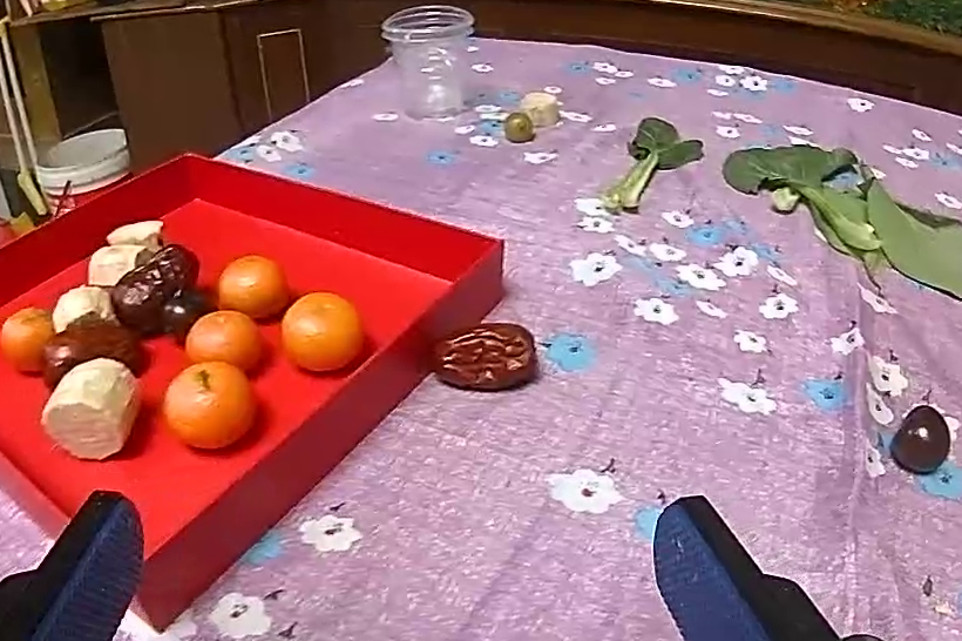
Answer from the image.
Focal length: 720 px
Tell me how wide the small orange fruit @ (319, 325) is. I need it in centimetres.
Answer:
3.5 cm
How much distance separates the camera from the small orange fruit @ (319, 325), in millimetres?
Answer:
308 mm
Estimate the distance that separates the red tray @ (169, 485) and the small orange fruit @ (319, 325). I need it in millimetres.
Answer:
93 mm
